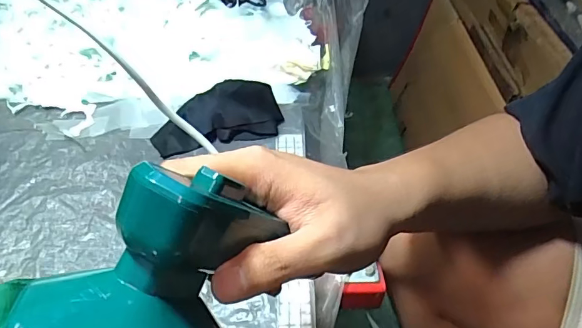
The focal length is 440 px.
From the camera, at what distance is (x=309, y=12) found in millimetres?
704

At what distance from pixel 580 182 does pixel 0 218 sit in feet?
1.716

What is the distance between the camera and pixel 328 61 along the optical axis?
0.658 m

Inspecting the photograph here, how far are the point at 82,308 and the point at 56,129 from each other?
1.425 feet

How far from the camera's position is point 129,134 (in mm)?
535

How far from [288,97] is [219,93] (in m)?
0.109

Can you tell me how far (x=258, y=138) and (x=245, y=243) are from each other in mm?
343

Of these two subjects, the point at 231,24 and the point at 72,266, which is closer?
the point at 72,266

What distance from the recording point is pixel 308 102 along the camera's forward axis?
61.8 cm

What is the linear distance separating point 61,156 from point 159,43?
0.234 metres

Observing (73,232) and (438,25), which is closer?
(73,232)

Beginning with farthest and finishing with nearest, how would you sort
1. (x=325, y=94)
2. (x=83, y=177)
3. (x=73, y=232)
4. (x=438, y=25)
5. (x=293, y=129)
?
(x=438, y=25), (x=325, y=94), (x=293, y=129), (x=83, y=177), (x=73, y=232)

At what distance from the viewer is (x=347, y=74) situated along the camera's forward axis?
688 millimetres

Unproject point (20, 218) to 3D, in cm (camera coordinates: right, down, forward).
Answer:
(-27.6, 5.5, 44.9)

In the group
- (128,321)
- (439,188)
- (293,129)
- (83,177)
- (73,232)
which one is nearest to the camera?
(128,321)

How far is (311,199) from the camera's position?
0.723 feet

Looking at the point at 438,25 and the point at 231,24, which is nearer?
the point at 231,24

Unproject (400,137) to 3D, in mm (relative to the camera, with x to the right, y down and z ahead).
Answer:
(441, -107, 1780)

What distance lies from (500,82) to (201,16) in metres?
0.921

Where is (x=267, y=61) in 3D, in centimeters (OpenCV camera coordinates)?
(-3.4, -14.9, 64.0)

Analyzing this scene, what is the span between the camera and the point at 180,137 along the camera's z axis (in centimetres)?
51.5

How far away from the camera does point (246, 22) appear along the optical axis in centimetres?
69.6

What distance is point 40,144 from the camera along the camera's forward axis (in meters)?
0.523
